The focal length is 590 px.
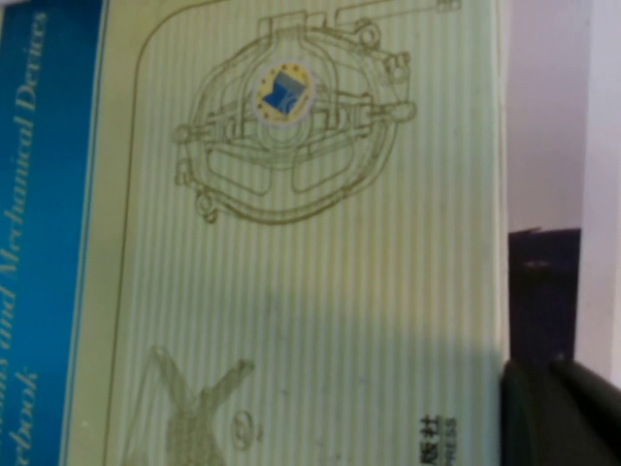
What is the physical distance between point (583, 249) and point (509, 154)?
0.030 m

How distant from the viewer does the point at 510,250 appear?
14.9cm

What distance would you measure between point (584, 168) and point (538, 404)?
73 mm

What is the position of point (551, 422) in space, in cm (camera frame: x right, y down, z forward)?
(3.7, 2.7, 9.0)

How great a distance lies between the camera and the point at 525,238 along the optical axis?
14.8cm

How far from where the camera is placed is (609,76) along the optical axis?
0.145m

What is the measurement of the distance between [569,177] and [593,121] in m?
0.015

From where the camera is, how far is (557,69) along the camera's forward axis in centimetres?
15.0

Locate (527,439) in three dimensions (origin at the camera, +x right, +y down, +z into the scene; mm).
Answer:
(35, 31, 94)

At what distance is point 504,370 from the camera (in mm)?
114

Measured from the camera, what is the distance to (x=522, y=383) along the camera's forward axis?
104 millimetres

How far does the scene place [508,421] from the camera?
0.111 m

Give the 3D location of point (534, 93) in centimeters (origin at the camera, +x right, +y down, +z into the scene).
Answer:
(5.8, -3.9, 15.2)

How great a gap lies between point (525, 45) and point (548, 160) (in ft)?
0.104

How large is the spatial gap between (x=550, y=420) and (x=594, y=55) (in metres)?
0.100

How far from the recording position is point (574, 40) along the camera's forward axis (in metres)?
0.150

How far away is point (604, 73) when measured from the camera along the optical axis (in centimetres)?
14.6
